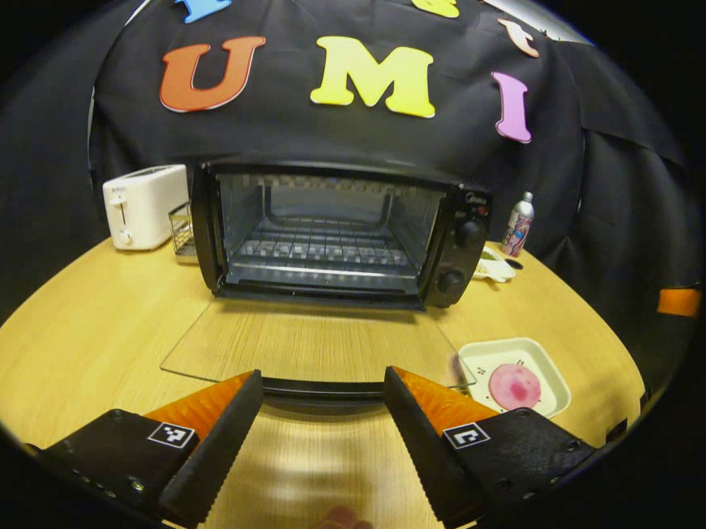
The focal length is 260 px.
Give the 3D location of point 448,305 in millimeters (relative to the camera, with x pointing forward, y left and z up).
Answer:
(311, -123, -58)

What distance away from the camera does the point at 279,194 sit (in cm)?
44.2

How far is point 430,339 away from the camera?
0.913ft

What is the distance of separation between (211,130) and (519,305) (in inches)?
30.51

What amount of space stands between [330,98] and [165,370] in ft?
2.20

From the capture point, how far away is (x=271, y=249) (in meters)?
0.34

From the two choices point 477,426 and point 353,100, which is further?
point 353,100

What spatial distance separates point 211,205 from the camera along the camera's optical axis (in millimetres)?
226

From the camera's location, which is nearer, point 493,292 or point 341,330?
point 341,330

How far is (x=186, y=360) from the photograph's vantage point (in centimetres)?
20.1

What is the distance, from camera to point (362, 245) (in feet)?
1.26

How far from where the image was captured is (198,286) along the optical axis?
1.010 ft

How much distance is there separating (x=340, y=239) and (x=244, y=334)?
21.7 cm

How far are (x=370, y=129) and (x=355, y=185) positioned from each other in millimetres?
433

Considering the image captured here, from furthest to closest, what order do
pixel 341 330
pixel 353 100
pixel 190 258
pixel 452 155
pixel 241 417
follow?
pixel 452 155
pixel 353 100
pixel 190 258
pixel 341 330
pixel 241 417

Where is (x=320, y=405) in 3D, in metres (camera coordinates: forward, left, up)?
(0.158, 0.021, -0.114)

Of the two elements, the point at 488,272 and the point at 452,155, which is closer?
the point at 488,272

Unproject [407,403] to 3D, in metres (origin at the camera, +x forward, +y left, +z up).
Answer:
(0.103, -0.027, -0.073)

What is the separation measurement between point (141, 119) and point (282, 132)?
1.371ft

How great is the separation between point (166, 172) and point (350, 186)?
1.228 feet

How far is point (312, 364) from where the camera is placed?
229 millimetres

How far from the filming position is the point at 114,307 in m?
0.23

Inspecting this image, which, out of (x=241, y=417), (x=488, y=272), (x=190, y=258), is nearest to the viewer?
(x=241, y=417)
